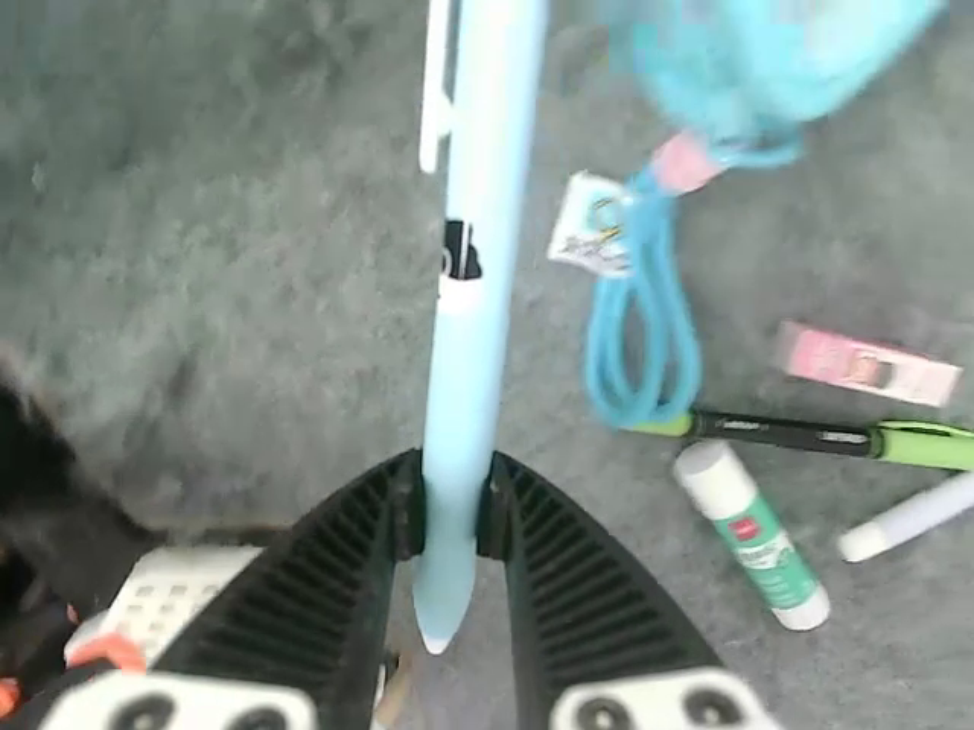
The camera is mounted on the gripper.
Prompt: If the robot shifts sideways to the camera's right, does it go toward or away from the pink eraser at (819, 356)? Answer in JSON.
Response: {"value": "toward"}

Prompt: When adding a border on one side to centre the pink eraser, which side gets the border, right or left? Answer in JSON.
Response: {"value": "right"}

